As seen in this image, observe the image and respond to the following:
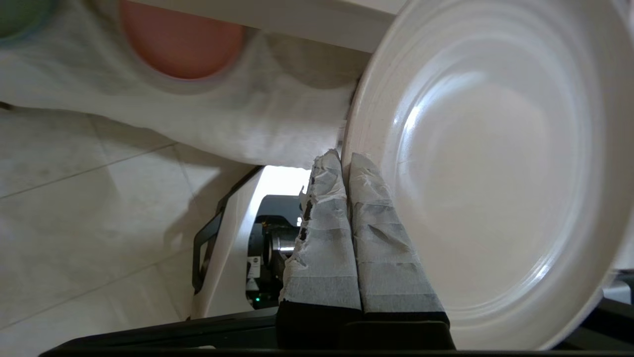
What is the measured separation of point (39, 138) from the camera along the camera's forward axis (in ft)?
2.80

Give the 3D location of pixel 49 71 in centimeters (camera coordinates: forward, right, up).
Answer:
(48.8, -41.1, 17.0)

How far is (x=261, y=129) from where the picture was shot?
2.300 feet

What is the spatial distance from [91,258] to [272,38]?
0.81m

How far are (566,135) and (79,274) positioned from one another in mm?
1135

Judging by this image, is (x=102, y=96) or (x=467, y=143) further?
(x=102, y=96)

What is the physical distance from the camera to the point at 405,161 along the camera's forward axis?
15.9 cm

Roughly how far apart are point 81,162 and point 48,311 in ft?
1.38

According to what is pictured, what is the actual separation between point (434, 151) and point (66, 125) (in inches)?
41.13

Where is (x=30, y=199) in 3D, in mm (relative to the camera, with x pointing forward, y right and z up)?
(852, -770, -44)

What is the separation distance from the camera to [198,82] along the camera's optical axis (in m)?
0.56

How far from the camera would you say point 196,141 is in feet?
2.15

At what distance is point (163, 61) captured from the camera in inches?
21.49

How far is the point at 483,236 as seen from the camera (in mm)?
183

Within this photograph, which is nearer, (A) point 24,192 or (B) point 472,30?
(B) point 472,30

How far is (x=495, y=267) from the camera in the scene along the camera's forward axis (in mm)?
188

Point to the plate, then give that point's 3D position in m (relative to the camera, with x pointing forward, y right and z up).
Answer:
(496, 168), at (0.178, 0.099, 0.008)

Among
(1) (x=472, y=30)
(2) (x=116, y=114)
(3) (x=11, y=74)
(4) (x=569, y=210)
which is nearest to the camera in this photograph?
(1) (x=472, y=30)
